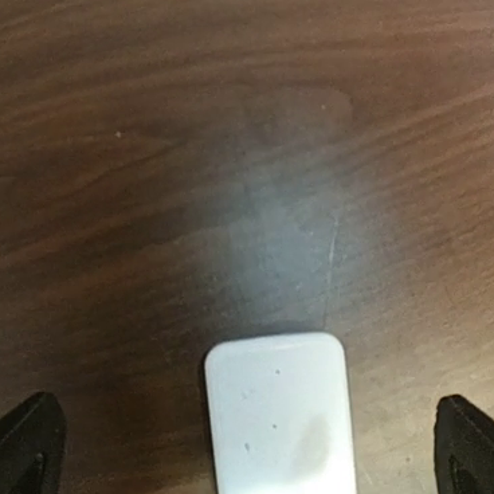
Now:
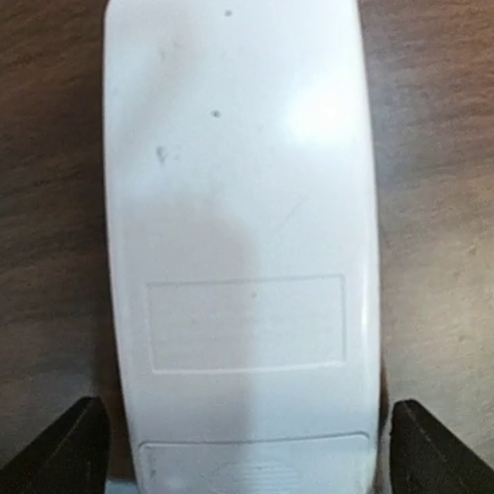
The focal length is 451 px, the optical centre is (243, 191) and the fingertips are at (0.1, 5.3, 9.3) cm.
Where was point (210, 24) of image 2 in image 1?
[268, 378]
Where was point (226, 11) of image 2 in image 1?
[276, 370]
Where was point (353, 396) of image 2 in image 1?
out of view
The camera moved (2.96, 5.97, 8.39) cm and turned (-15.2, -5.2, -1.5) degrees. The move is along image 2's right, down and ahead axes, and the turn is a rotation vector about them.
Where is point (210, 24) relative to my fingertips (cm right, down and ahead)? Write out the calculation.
Match in image 1: (268, 378)
Lens distortion: too large to triangulate
Depth: about 8.6 cm
Right of the camera: about -0.7 cm
Down from the camera: about -3.3 cm
Offset = (right, down, depth) - fingertips = (-0.7, -3.3, 8.6) - (0.1, 5.3, 9.3) = (-0.8, -8.6, -0.7) cm
Would closing now pinch that exact spot? no
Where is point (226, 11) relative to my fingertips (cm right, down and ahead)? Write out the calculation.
Match in image 1: (276, 370)
Lens distortion: too large to triangulate
Depth: about 8.6 cm
Right of the camera: about -0.3 cm
Down from the camera: about -3.6 cm
Offset = (right, down, depth) - fingertips = (-0.3, -3.6, 8.6) - (0.1, 5.3, 9.3) = (-0.4, -8.9, -0.7) cm
Would closing now pinch that exact spot? no
